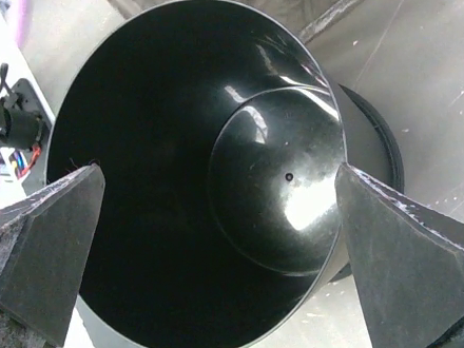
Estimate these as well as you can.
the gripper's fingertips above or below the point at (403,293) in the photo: above
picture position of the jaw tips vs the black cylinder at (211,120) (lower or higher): lower
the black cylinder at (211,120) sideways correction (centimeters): left by 1.5
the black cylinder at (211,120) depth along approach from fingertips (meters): 0.223
